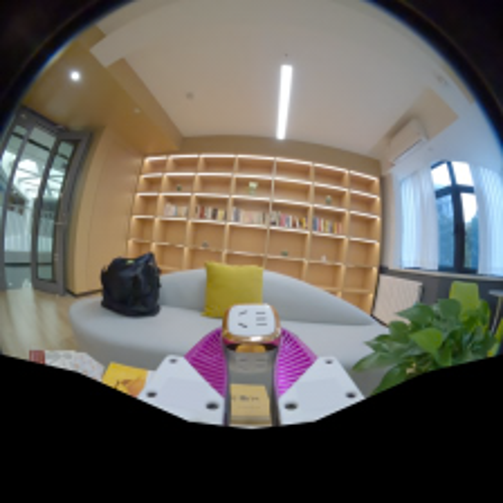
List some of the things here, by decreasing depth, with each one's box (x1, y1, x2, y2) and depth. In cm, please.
wooden bookshelf: [128, 153, 382, 312]; 273.9 cm
yellow pillow: [202, 263, 263, 319]; 123.8 cm
gray sofa: [70, 269, 388, 395]; 115.8 cm
black bag: [101, 254, 162, 317]; 87.5 cm
book: [229, 384, 272, 427]; 36.0 cm
yellow book: [101, 362, 148, 397]; 34.4 cm

